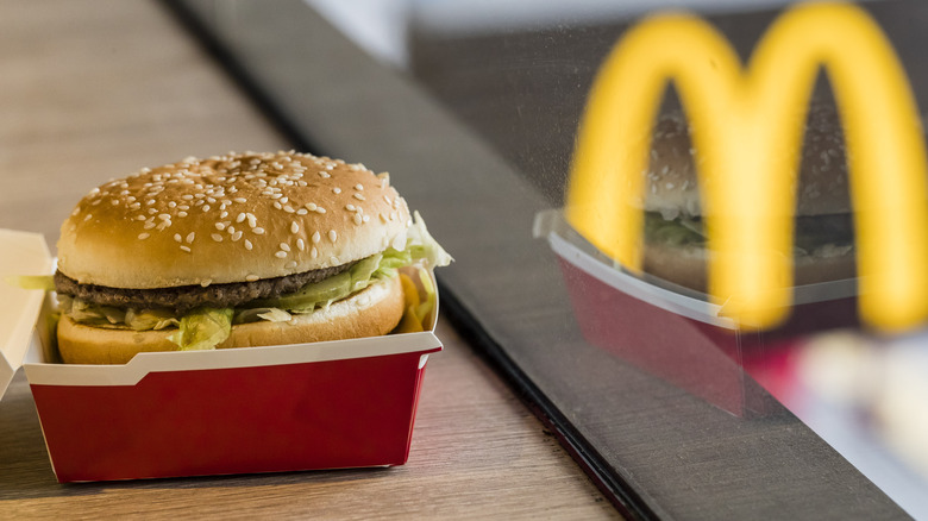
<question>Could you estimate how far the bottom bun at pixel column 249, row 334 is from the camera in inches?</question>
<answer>16 in</answer>
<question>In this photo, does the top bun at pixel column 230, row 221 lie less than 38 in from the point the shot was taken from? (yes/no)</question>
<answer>yes</answer>
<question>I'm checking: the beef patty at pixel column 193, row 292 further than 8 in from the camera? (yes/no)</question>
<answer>yes</answer>
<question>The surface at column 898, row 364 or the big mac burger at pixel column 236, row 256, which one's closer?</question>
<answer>the surface at column 898, row 364</answer>
